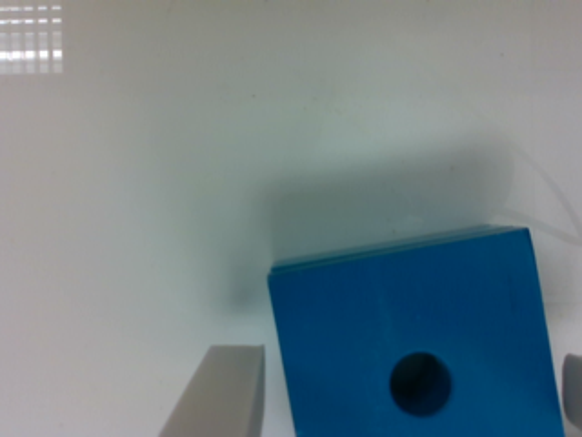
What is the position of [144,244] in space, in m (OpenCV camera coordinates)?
(-0.045, 0.009, 0.172)

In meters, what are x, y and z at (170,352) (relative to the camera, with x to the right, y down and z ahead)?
(-0.038, 0.042, 0.174)

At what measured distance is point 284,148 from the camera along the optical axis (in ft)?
0.56

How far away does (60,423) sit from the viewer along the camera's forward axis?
0.572 ft

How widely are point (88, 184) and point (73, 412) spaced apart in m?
0.07

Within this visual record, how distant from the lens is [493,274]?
0.14 meters

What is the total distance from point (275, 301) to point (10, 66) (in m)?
0.11

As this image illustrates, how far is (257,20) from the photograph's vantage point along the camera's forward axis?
0.17m

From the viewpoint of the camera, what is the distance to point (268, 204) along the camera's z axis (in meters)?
0.17

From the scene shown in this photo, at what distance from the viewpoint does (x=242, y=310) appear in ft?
0.57

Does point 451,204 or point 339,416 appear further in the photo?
point 451,204

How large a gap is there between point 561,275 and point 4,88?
179mm

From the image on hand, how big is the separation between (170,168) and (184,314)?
0.148 feet

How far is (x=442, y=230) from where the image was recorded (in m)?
0.17

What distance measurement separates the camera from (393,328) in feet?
0.48

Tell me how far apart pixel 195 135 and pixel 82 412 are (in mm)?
92

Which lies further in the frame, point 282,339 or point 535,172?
point 535,172

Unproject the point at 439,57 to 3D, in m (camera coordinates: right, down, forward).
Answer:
(0.045, -0.048, 0.170)

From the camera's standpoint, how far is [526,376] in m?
0.15

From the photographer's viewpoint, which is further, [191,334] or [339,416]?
[191,334]

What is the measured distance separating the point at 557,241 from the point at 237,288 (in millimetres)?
100
